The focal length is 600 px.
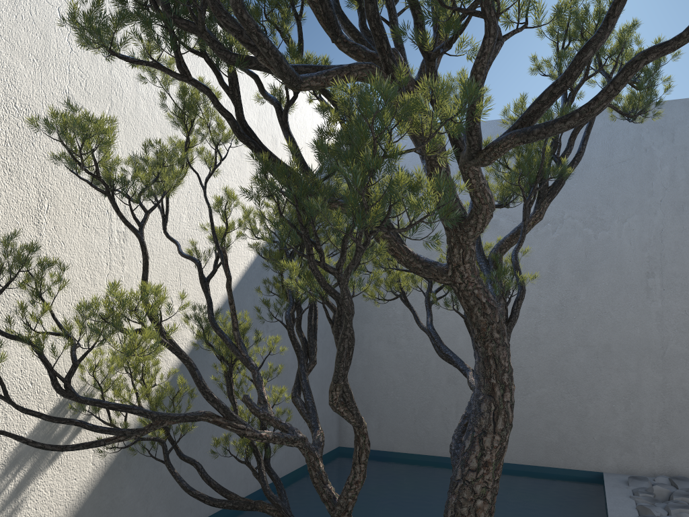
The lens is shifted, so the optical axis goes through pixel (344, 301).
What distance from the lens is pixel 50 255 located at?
95.4 inches

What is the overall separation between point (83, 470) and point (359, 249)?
1.87m

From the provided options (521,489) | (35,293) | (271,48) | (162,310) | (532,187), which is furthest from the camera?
(521,489)

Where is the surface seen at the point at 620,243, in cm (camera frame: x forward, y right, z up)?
(445, 207, 44)

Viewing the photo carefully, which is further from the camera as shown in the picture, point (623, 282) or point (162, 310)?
point (623, 282)

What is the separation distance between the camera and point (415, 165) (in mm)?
5061

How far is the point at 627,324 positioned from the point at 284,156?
2.82 meters

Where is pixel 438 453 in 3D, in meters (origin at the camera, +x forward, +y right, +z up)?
(4.94, 0.78, -1.26)

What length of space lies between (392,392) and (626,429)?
1.82m

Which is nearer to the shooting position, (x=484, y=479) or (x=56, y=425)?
(x=484, y=479)

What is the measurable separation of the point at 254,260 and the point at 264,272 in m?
0.14

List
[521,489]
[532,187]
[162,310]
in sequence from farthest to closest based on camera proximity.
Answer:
[521,489], [162,310], [532,187]

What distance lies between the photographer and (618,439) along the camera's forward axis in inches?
174

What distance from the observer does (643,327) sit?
4.38m

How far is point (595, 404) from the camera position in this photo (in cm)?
449

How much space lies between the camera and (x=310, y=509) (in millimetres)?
3713

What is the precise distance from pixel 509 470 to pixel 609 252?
6.07 feet

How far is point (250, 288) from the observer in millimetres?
3873

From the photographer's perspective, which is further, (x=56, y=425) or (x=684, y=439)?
(x=684, y=439)

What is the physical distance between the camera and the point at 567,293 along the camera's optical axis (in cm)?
459

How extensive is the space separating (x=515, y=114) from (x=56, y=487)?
238 cm

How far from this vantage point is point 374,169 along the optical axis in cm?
129

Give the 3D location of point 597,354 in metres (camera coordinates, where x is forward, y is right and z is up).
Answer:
(4.50, 1.91, -0.40)
